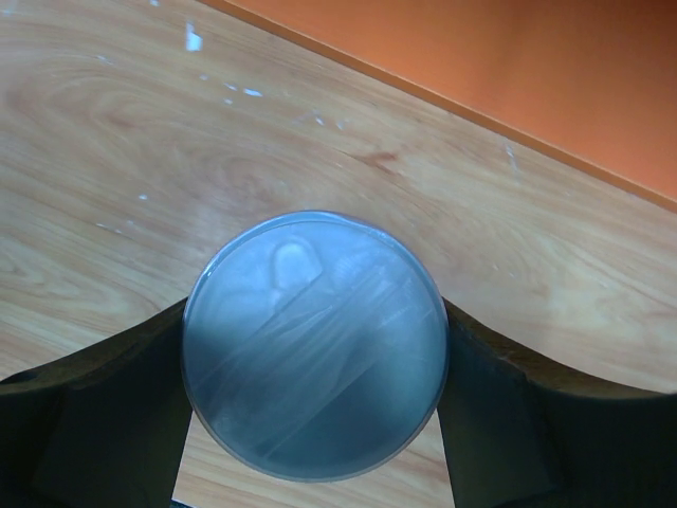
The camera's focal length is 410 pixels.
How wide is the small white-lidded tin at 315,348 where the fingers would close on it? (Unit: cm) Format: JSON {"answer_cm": 7.0}
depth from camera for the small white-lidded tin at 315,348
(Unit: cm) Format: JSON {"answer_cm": 10.5}
